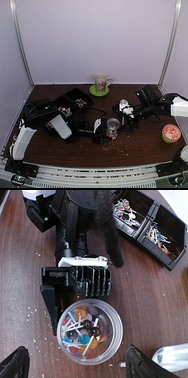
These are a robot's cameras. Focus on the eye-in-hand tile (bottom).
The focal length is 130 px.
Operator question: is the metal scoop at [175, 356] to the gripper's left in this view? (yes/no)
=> No
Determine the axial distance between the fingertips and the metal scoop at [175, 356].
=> 50 mm
